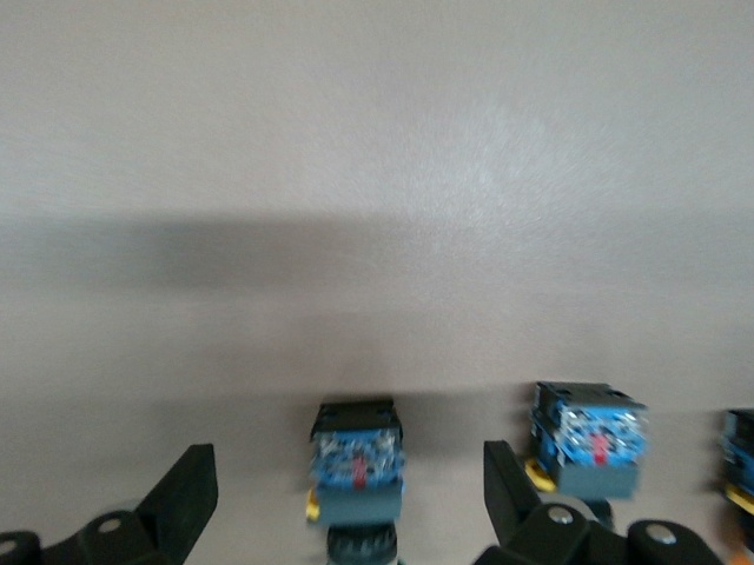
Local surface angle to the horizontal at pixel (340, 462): 11°
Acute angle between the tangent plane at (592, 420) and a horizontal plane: 9°
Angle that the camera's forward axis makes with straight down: 8°
